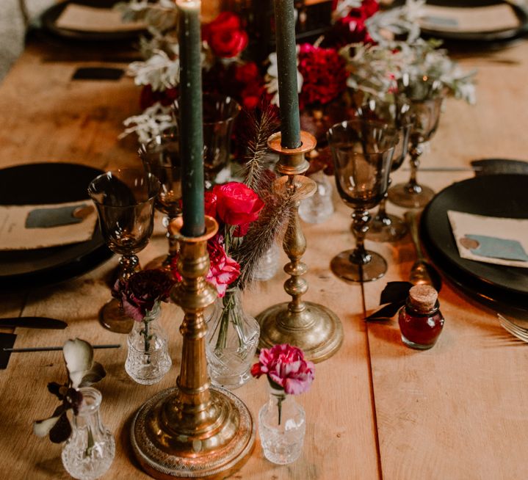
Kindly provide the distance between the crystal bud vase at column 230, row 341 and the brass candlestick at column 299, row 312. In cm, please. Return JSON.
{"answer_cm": 9.3}
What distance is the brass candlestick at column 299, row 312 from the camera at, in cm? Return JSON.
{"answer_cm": 107.3}
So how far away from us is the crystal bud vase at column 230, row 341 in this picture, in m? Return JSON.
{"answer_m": 1.015}
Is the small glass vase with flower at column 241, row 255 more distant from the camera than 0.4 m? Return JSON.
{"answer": true}
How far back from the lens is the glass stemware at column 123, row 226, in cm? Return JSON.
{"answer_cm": 104.2}
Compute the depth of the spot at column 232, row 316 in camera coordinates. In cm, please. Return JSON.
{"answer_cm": 100.6}
